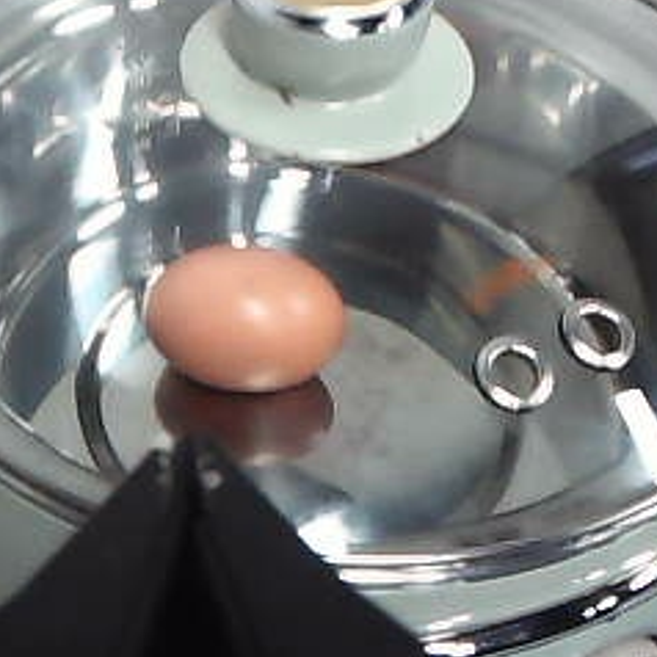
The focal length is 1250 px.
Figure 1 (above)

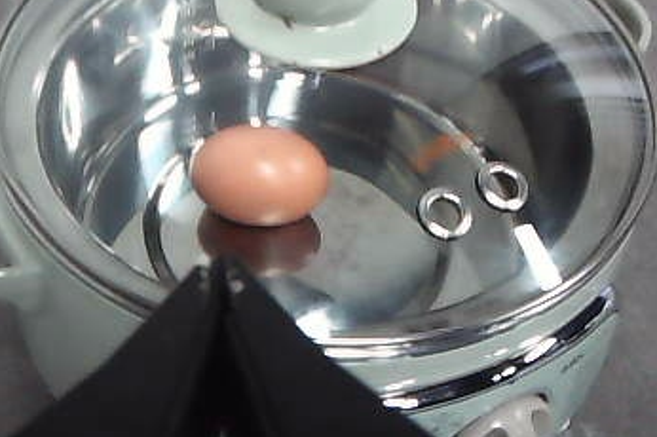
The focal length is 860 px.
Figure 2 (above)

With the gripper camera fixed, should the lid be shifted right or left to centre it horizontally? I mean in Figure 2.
left
